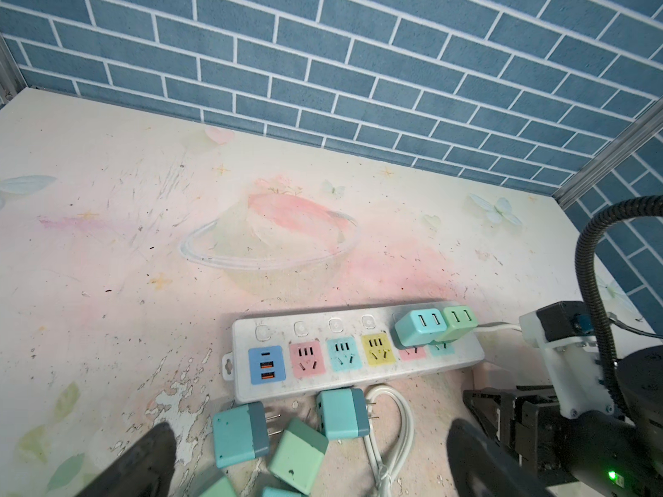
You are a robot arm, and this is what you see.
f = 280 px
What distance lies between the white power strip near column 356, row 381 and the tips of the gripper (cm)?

It's 21.7 cm.

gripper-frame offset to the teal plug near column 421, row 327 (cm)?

It's 12.2 cm right, 9.3 cm down and 17.4 cm forward in the gripper's frame.

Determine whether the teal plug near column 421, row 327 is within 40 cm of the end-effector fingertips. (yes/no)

yes

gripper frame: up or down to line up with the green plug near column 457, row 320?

It's down.

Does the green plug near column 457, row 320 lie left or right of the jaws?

For the green plug near column 457, row 320, it's right.

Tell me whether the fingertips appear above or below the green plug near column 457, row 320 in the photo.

The fingertips appear below the green plug near column 457, row 320 in the photo.

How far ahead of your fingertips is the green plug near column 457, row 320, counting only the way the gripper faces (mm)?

Estimated 192 mm.

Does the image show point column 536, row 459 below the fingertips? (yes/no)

Yes.

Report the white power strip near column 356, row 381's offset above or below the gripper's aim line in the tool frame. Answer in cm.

It's 14.3 cm down.

